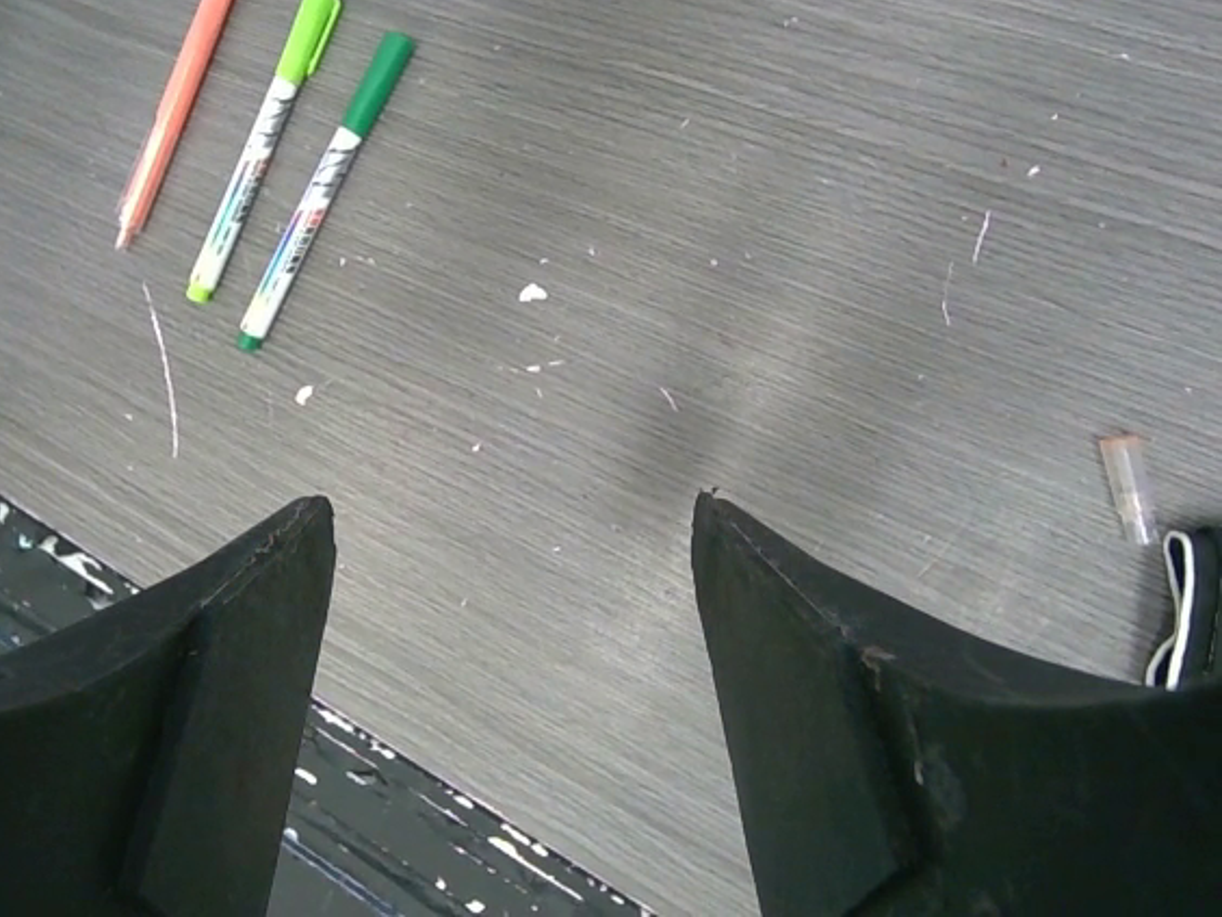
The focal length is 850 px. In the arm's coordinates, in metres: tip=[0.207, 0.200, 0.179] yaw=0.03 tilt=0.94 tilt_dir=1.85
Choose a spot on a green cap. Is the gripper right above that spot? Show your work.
Green cap: at (395, 48)
Spot straight below the gripper: (658, 469)
Gap right in the image: about -0.099 m
Gap up in the image: about 0.162 m
Image right, in the arm's axes = (cos(yaw), sin(yaw)) = (cos(0.03), sin(0.03)) = (1.000, 0.030)
Image up, in the arm's axes = (-sin(yaw), cos(yaw)) = (-0.030, 1.000)
Move = gap right * image right + gap up * image up = -0.099 * (1.000, 0.030) + 0.162 * (-0.030, 1.000) = (-0.104, 0.159) m
New position = tip + move = (0.207, 0.200) + (-0.104, 0.159) = (0.103, 0.359) m
Distance to move = sqrt((-0.104)^2 + 0.159^2) = 0.190 m
Lined up (within 0.02 m)? 0.190 >= 0.02, so no
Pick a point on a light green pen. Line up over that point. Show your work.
Light green pen: at (319, 11)
Spot straight below the gripper: (658, 469)
Gap right in the image: about -0.133 m
Gap up in the image: about 0.182 m
Image right, in the arm's axes = (cos(yaw), sin(yaw)) = (cos(0.03), sin(0.03)) = (1.000, 0.030)
Image up, in the arm's axes = (-sin(yaw), cos(yaw)) = (-0.030, 1.000)
Move = gap right * image right + gap up * image up = -0.133 * (1.000, 0.030) + 0.182 * (-0.030, 1.000) = (-0.138, 0.178) m
New position = tip + move = (0.207, 0.200) + (-0.138, 0.178) = (0.069, 0.378) m
Distance to move = sqrt((-0.138)^2 + 0.178^2) = 0.225 m
Lined up already (within 0.02 m)? 0.225 >= 0.02, so no
